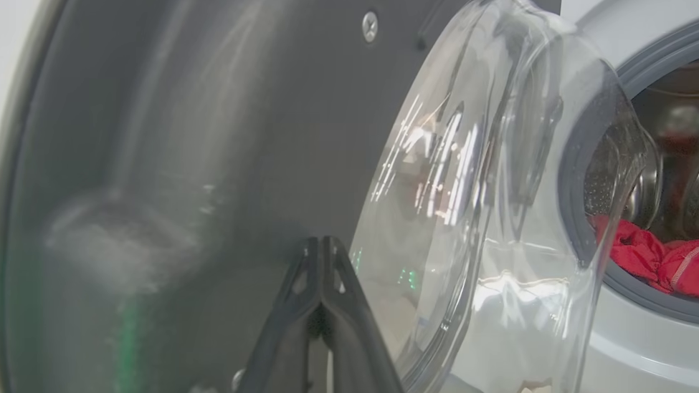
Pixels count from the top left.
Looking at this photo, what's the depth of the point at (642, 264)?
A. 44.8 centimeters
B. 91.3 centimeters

A. 44.8 centimeters

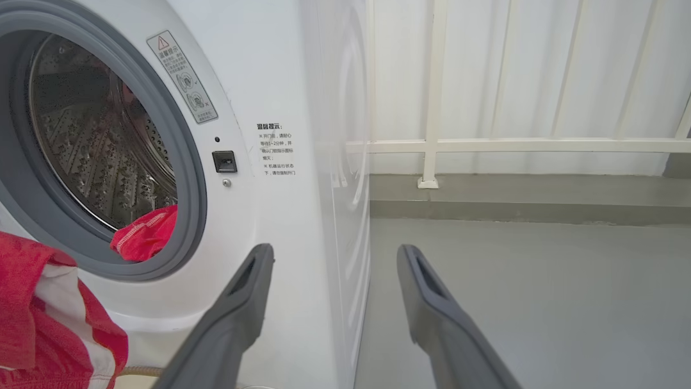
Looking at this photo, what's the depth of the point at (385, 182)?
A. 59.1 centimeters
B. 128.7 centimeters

B. 128.7 centimeters

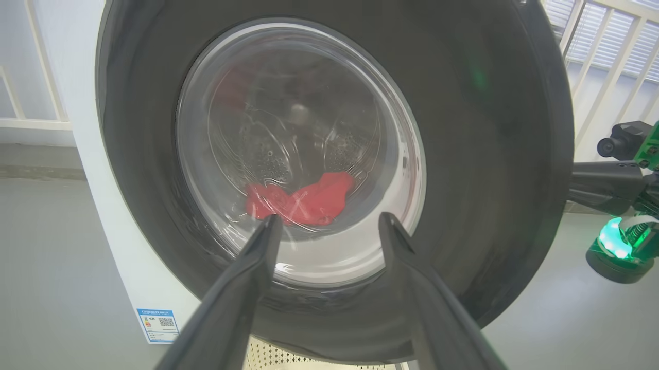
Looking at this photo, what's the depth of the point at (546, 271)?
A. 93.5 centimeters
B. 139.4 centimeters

A. 93.5 centimeters

